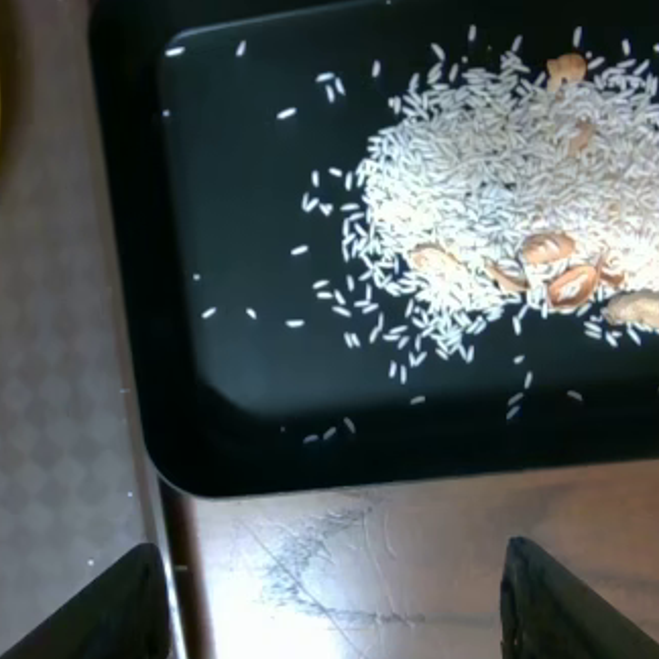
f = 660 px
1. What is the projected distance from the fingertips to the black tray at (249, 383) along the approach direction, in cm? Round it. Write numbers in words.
sixteen centimetres
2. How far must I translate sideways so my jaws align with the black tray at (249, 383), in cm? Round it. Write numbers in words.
three centimetres to the left
